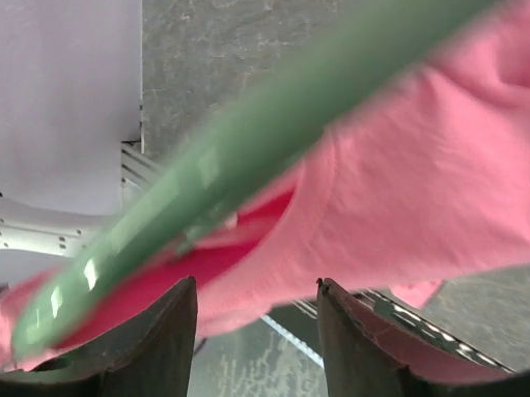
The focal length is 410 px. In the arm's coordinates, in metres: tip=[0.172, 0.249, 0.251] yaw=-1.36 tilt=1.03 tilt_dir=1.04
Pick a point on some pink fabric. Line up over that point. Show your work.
Pink fabric: pixel (506, 193)
Spot straight below the gripper: (507, 214)
Offset right in the picture: about 0.017 m
Offset up in the picture: about 0.023 m
Picture right, in the arm's axes = (cos(yaw), sin(yaw)) = (cos(-1.36), sin(-1.36)) = (0.209, -0.978)
Picture up, in the arm's axes = (-sin(yaw), cos(yaw)) = (0.978, 0.209)
Move = offset right * picture right + offset up * picture up = 0.017 * (0.209, -0.978) + 0.023 * (0.978, 0.209) = (0.026, -0.012) m
Target = tip + move = (0.172, 0.249) + (0.026, -0.012) = (0.198, 0.237) m
Length of the move = sqrt(0.026^2 + (-0.012)^2) = 0.029 m
Already lined up (within 0.02 m)? 0.029 >= 0.02, so no
